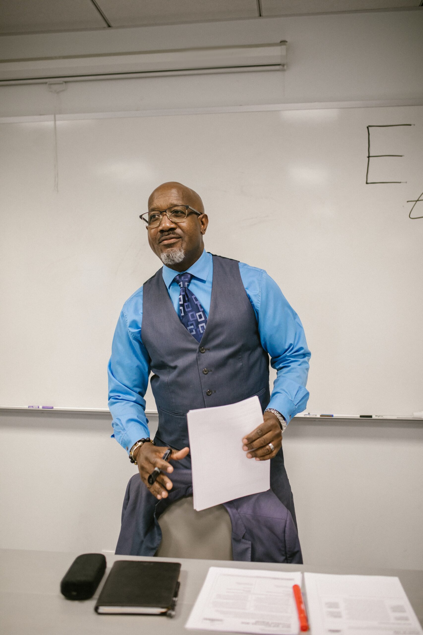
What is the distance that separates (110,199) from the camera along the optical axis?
215 cm

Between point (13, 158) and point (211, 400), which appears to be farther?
point (13, 158)

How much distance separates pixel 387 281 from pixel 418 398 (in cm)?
56

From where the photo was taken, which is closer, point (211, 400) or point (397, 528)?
point (211, 400)

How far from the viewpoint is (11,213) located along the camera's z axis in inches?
88.0

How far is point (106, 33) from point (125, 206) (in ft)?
2.95

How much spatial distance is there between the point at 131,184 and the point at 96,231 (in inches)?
11.6

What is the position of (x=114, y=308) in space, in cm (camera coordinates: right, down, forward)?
(-49, -4, 216)

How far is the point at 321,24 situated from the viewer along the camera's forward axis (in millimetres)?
2051

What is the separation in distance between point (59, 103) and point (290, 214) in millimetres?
1320

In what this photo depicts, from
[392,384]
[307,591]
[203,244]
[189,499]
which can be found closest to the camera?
[307,591]

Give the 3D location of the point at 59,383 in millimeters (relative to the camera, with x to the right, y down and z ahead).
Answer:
(-780, 338, 2205)

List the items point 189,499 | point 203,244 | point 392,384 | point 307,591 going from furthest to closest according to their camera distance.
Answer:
point 392,384, point 203,244, point 189,499, point 307,591

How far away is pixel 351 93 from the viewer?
80.1 inches

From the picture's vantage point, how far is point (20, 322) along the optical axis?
2.24 meters

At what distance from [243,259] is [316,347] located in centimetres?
55

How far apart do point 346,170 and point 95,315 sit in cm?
140

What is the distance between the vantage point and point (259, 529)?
1.20 meters

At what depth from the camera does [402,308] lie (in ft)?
6.57

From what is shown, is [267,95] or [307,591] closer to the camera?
[307,591]

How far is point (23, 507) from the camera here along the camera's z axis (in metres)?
2.27

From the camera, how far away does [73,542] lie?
223cm

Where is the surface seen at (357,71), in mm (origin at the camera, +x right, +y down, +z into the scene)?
(691, -1159, 2031)
